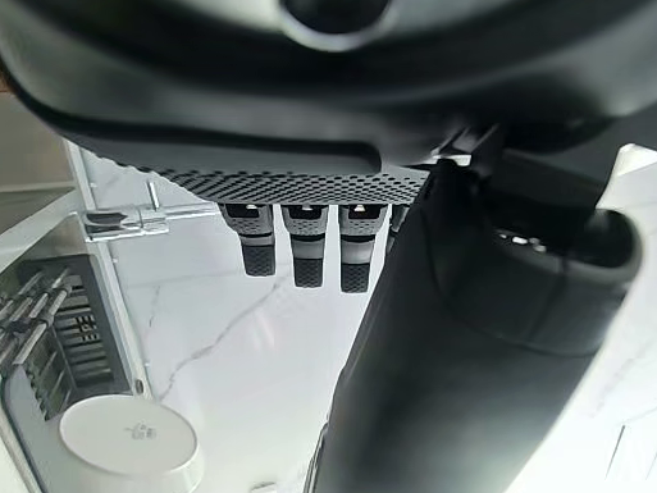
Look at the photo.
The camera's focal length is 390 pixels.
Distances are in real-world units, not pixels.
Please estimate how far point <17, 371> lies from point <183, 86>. 26.7 cm
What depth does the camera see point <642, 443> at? 100.7 cm
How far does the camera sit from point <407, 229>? 6.8 cm
